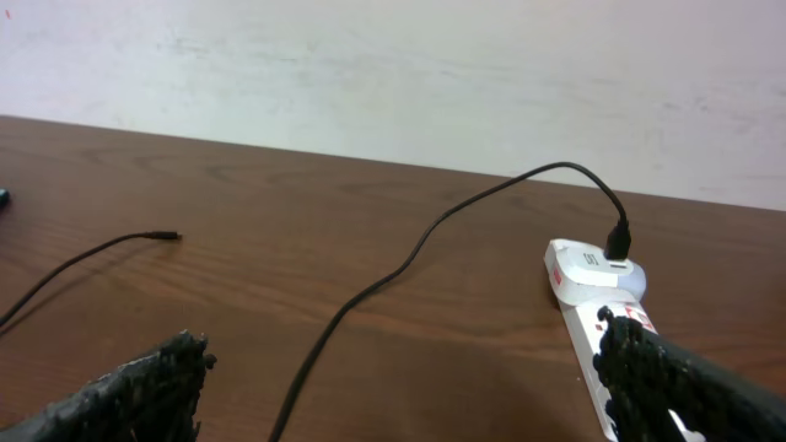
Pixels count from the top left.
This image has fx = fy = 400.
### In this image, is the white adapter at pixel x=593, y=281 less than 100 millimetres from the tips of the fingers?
No

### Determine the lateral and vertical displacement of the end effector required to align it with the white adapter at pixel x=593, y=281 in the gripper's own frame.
Right by 159 millimetres, then down by 102 millimetres

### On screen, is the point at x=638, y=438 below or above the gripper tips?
Below

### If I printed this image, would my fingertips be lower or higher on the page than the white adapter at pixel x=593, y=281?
Lower

